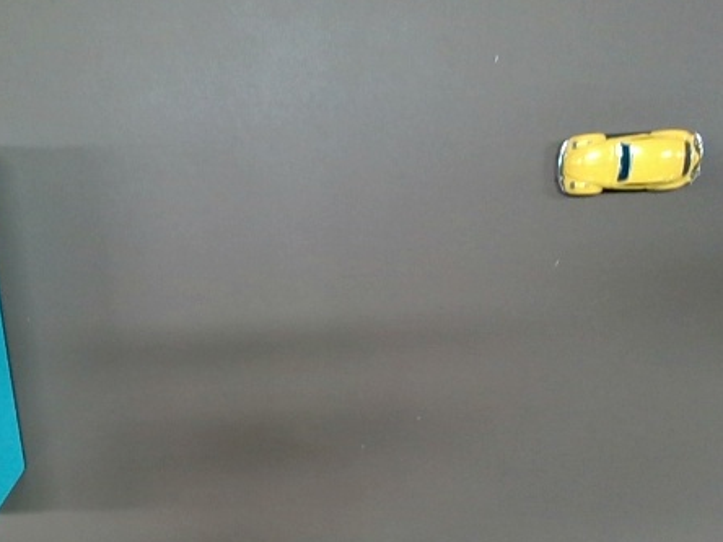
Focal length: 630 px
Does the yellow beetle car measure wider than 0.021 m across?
Yes.

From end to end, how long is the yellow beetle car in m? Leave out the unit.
0.110

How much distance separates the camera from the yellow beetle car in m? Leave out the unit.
0.490

